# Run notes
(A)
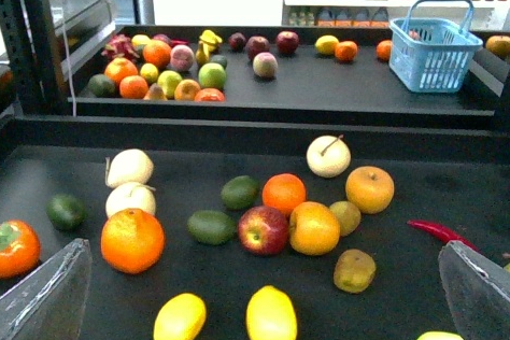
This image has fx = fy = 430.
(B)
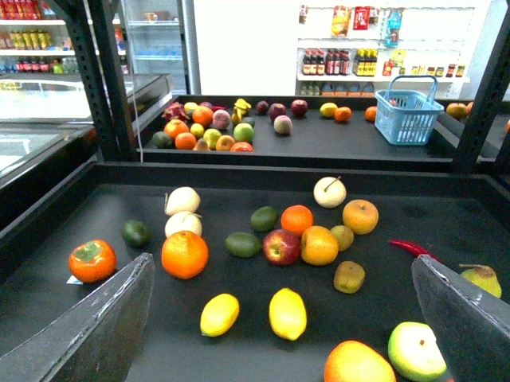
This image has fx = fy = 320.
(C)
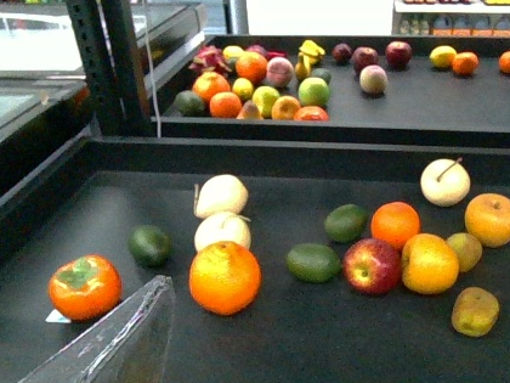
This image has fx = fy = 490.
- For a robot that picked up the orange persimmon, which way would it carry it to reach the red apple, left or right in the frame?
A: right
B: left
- A
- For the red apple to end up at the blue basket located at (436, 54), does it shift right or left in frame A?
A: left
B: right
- B
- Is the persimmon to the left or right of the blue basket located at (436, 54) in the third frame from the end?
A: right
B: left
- B
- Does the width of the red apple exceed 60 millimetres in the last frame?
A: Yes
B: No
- A
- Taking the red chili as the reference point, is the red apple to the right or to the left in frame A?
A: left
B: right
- A
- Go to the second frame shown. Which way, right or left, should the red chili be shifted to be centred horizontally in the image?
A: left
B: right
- A
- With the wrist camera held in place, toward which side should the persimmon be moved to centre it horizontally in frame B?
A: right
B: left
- A
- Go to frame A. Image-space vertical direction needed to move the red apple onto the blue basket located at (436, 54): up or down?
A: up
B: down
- A
